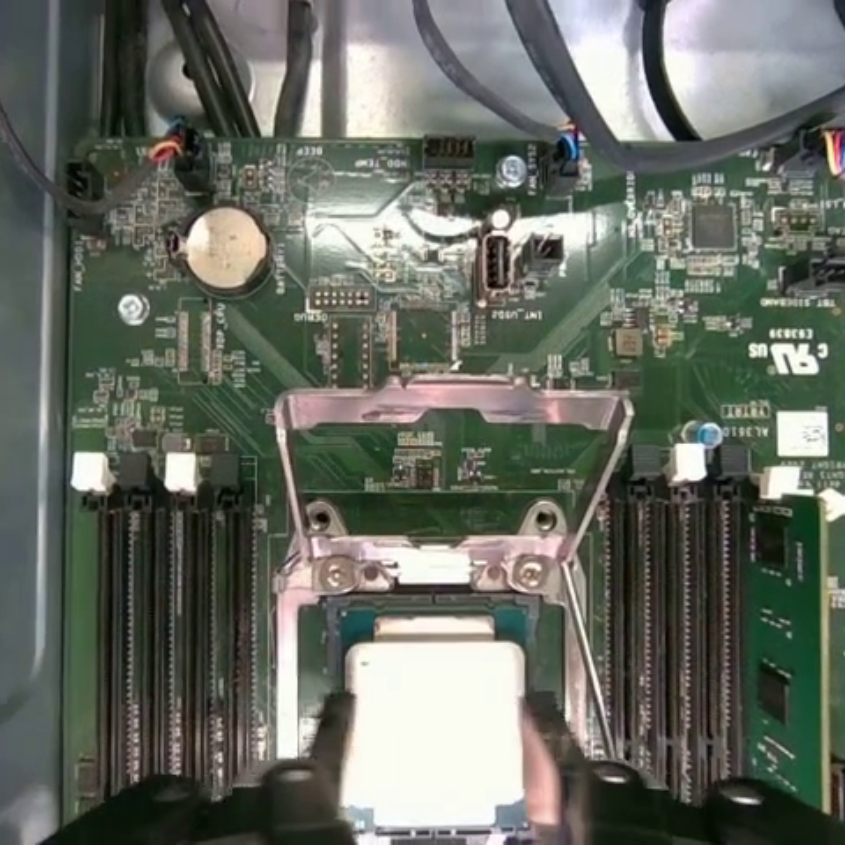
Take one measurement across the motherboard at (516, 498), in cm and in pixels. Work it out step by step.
Physical size ~ 14.3 cm
Opposite edges: (510, 731), (527, 143)
Apparent size = sqrt((527 - 510)**2 + (731 - 143)**2) = 588 px
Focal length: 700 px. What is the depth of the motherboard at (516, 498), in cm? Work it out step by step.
Distance = focal length * physical size / apparent size = 700 * 14.3 / 588 = 17.0 cm
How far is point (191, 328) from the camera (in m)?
0.173
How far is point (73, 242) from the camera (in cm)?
17.3
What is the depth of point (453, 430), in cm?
17.4
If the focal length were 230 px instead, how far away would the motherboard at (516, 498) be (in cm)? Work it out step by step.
Distance = focal length * physical size / apparent size = 230 * 14.3 / 588 = 5.6 cm
